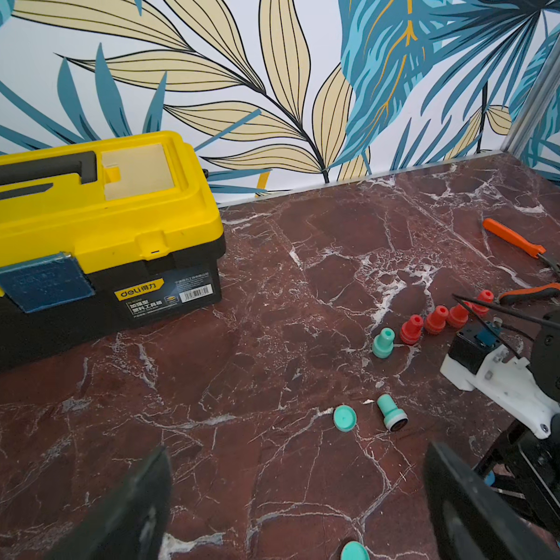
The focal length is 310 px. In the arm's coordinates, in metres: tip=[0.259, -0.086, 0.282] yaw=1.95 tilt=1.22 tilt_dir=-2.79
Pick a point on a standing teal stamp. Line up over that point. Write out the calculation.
Standing teal stamp: pixel (383, 343)
Where the gripper would land: (274, 546)
Gap right in the picture: about 0.131 m
Gap up in the picture: about 0.192 m
Picture right, in the arm's axes = (cos(yaw), sin(yaw)) = (cos(1.95), sin(1.95)) = (-0.370, 0.929)
Picture up, in the arm's axes = (-sin(yaw), cos(yaw)) = (-0.929, -0.370)
Move = gap right * picture right + gap up * picture up = 0.131 * (-0.370, 0.929) + 0.192 * (-0.929, -0.370) = (-0.227, 0.051) m
New position = tip + move = (0.259, -0.086) + (-0.227, 0.051) = (0.032, -0.035) m
Length of the move = sqrt((-0.227)^2 + 0.051^2) = 0.233 m
Lined up already (within 0.02 m)? 0.233 >= 0.02, so no
